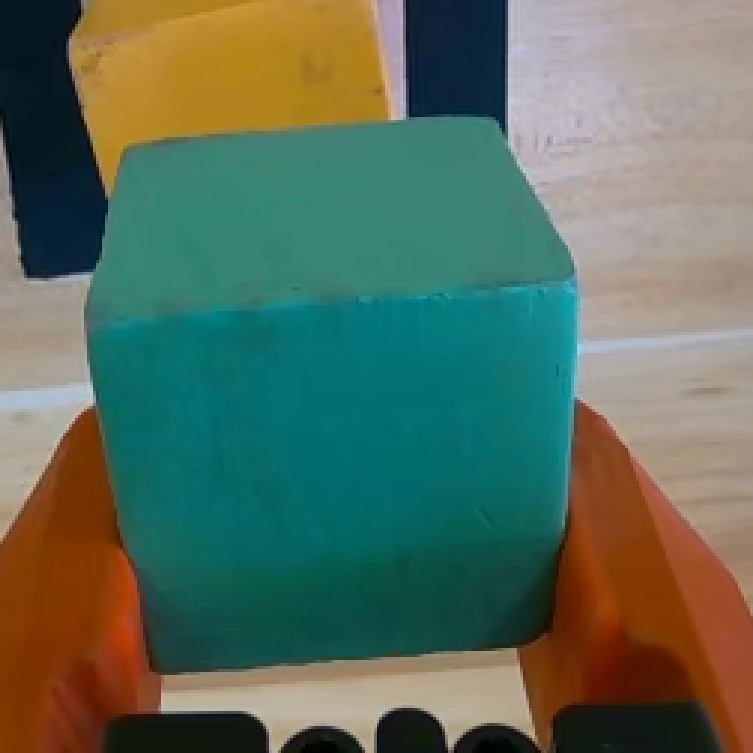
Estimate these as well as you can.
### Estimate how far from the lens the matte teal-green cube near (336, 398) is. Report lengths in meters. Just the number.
0.100

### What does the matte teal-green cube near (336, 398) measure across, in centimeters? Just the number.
4.0

